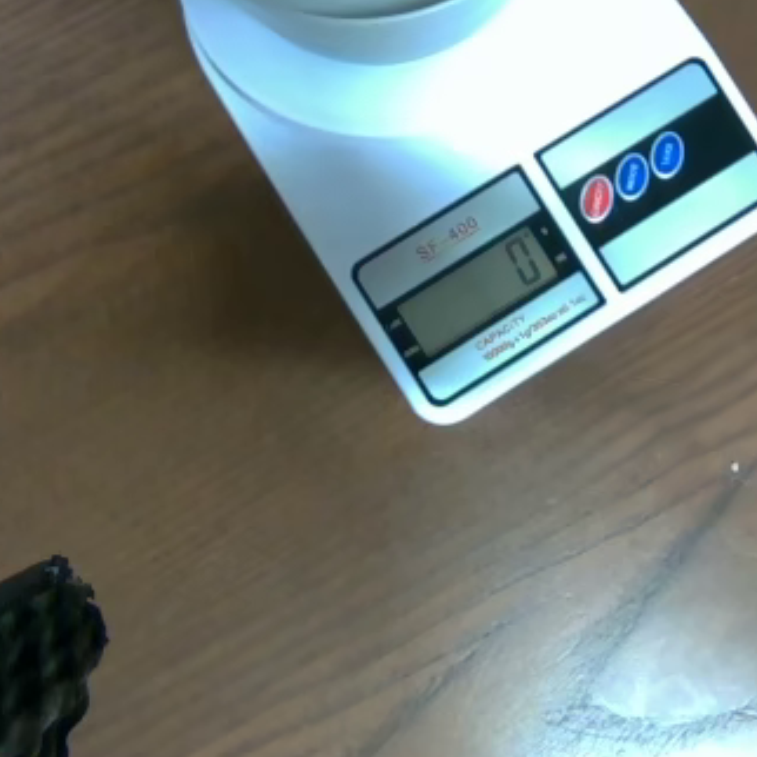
If this photo were flipped vertically, which side would the red button near x=598, y=198 be on, left or right? -> Right
If this picture were projected onto a screen, which side would the white scale near x=518, y=175 be on for the audience in front: left or right? -> Right
Suppose the image were accidentally flipped top-to-bottom. On which side of centre would the red button near x=598, y=198 then be, left or right? -> Right
